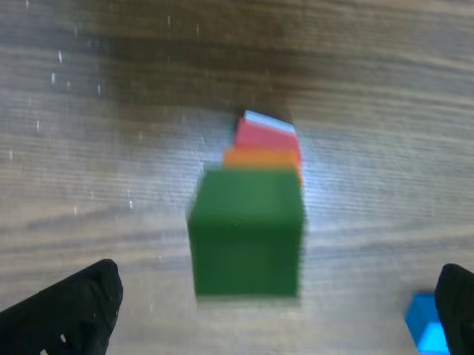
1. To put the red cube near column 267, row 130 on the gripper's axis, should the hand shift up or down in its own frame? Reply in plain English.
In gripper coordinates, pointing straight at the red cube near column 267, row 130 requires the gripper to move up.
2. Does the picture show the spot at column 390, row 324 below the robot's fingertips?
Yes.
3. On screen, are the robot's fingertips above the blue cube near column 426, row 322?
Yes.
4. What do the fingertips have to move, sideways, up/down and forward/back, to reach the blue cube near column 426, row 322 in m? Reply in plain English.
Travel 0.094 metres right, 0.104 metres down and 0.067 metres forward.
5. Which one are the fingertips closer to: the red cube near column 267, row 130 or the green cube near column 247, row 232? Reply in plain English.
The green cube sits closer.
